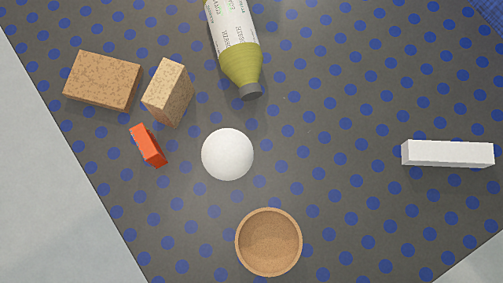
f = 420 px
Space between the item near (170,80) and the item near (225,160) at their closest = 5 cm
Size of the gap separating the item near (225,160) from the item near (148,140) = 5 cm
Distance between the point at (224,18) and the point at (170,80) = 12 cm
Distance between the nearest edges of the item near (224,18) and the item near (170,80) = 4 cm
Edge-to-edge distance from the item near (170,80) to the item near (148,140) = 2 cm
